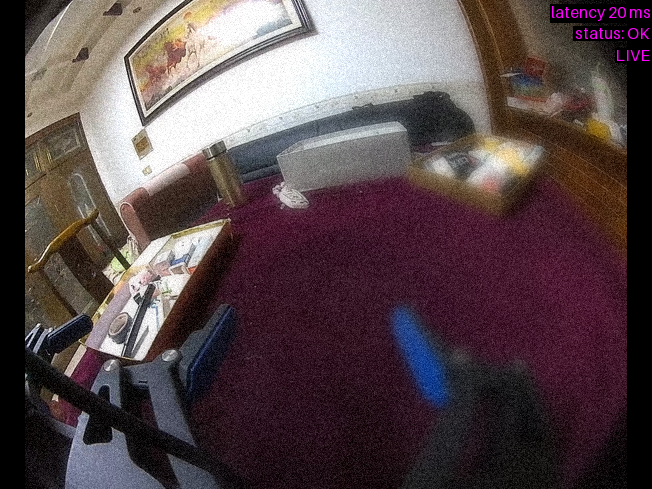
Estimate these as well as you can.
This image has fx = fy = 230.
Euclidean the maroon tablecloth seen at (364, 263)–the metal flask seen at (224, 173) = 469 millimeters
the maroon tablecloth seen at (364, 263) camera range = 271 millimeters
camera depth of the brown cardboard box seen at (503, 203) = 234 millimeters
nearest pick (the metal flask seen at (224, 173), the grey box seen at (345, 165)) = The grey box
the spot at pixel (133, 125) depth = 1687 millimeters
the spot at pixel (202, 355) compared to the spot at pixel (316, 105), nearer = The spot at pixel (202, 355)
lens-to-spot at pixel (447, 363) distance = 65 millimeters
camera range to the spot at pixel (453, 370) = 62 millimeters
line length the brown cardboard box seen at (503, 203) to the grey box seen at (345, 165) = 317 millimeters
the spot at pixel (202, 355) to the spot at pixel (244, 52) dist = 1964 millimeters
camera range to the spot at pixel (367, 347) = 181 millimeters
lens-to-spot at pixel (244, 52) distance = 1233 millimeters
